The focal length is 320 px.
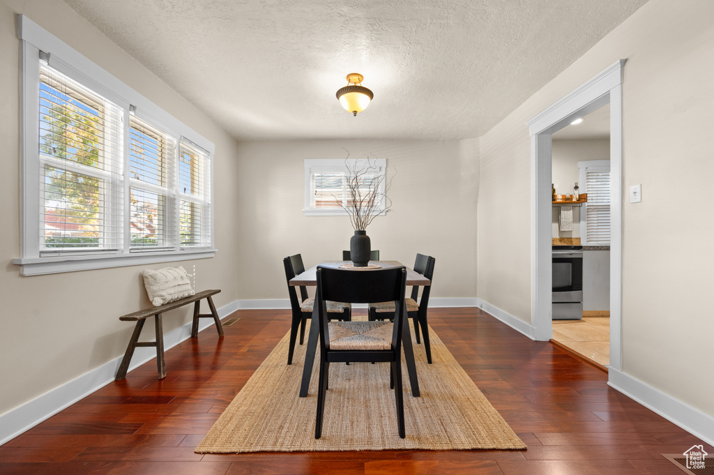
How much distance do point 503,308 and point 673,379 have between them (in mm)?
2201

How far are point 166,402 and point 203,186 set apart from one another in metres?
2.56

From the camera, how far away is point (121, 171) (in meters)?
2.48

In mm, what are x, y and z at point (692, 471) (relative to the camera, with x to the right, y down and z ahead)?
(1487, 1037, 1400)

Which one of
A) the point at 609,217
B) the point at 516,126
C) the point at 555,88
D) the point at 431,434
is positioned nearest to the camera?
the point at 431,434

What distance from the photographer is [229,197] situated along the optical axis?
14.9ft

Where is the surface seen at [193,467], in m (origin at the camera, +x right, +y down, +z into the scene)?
(-0.74, 1.05, 1.43)

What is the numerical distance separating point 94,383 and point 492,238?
173 inches

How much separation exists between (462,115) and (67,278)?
4.05 meters

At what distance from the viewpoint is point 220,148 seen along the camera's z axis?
4262 mm

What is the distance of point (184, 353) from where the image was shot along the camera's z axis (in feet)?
9.48

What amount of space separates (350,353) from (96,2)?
2.67 meters

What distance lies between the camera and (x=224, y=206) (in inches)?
172

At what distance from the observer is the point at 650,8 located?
1.96 metres

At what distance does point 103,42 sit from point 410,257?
4.08 m

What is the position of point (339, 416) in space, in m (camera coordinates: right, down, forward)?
(-0.10, 1.04, 1.83)

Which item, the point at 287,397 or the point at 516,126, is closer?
the point at 287,397

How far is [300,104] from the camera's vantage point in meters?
3.51

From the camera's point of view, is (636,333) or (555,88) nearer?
(636,333)

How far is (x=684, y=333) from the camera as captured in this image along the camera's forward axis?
1.76m

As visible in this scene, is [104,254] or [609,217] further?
[609,217]

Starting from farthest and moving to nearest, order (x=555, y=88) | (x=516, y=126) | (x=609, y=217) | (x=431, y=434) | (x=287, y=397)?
(x=609, y=217)
(x=516, y=126)
(x=555, y=88)
(x=287, y=397)
(x=431, y=434)

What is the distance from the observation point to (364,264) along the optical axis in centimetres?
268
